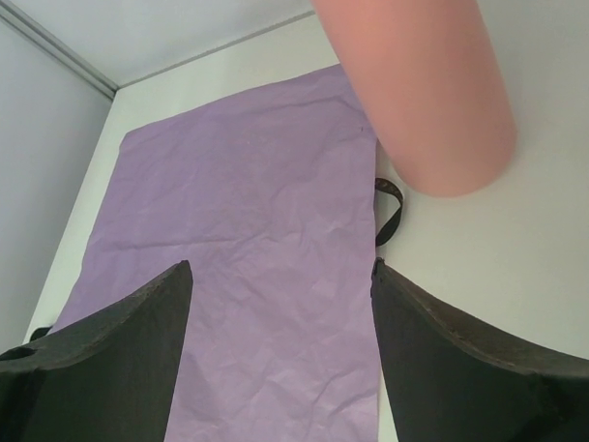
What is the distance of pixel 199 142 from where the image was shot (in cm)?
69.5

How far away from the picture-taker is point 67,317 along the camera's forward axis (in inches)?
26.61

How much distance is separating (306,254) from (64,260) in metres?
0.524

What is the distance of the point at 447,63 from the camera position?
288 millimetres

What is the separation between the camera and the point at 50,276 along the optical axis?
0.767 m

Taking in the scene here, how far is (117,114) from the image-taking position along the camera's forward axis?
897mm

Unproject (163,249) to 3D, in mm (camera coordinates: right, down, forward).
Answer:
(-198, 43, 626)

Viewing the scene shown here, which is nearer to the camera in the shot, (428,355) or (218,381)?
(428,355)

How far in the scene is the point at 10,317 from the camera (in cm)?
77.1

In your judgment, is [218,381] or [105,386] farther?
[218,381]

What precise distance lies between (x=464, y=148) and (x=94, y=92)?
34.90 inches

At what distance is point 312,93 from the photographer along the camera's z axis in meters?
0.599

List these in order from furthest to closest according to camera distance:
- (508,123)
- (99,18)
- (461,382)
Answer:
(99,18), (508,123), (461,382)

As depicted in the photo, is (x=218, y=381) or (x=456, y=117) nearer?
(x=456, y=117)

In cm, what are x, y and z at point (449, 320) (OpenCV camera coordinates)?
(3.5, 2.2, 9.4)

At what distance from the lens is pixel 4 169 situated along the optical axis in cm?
78.1

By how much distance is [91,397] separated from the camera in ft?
0.230

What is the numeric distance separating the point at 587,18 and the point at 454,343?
0.505 metres

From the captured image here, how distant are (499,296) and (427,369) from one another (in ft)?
1.042

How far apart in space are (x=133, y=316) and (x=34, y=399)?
0.127 ft

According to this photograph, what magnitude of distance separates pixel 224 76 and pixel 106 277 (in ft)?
1.310

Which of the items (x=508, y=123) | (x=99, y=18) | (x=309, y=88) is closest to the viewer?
(x=508, y=123)

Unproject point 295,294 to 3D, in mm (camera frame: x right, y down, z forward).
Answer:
(1, 84, 478)
